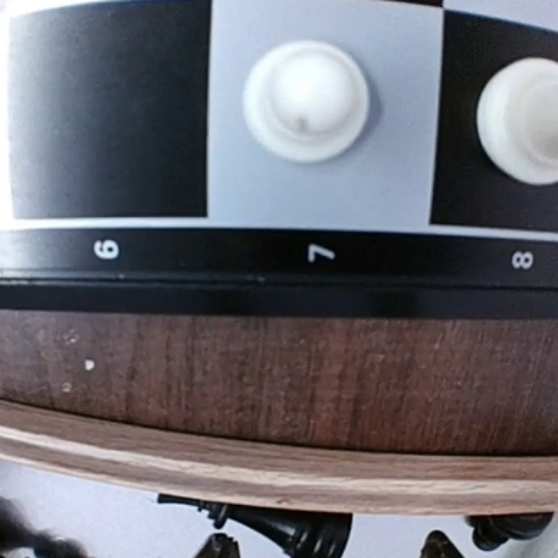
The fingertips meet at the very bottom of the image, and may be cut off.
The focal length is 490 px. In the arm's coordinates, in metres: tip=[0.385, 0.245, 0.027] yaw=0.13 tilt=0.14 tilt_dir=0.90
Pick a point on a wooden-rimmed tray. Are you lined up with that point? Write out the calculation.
Wooden-rimmed tray: pixel (271, 463)
Spot straight below the gripper: (327, 555)
Offset right in the picture ~ -0.010 m
Offset up in the picture ~ 0.022 m
Picture right, in the arm's axes = (cos(yaw), sin(yaw)) = (cos(0.13), sin(0.13)) = (0.992, 0.130)
Picture up, in the arm's axes = (-sin(yaw), cos(yaw)) = (-0.130, 0.992)
Move = offset right * picture right + offset up * picture up = -0.010 * (0.992, 0.130) + 0.022 * (-0.130, 0.992) = (-0.013, 0.021) m
New position = tip + move = (0.385, 0.245) + (-0.013, 0.021) = (0.372, 0.266) m
Length of the move = sqrt((-0.013)**2 + 0.021**2) = 0.025 m
Lined up (within 0.02 m)? 0.025 >= 0.02, so no
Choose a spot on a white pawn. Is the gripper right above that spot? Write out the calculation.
White pawn: pixel (307, 101)
Spot straight below the gripper: (327, 555)
Offset right in the picture ~ -0.002 m
Offset up in the picture ~ 0.086 m
Picture right, in the arm's axes = (cos(yaw), sin(yaw)) = (cos(0.13), sin(0.13)) = (0.992, 0.130)
Picture up, in the arm's axes = (-sin(yaw), cos(yaw)) = (-0.130, 0.992)
Move = offset right * picture right + offset up * picture up = -0.002 * (0.992, 0.130) + 0.086 * (-0.130, 0.992) = (-0.013, 0.085) m
New position = tip + move = (0.385, 0.245) + (-0.013, 0.085) = (0.372, 0.330) m
Length of the move = sqrt((-0.013)**2 + 0.085**2) = 0.086 m
Lined up (within 0.02 m)? 0.086 >= 0.02, so no
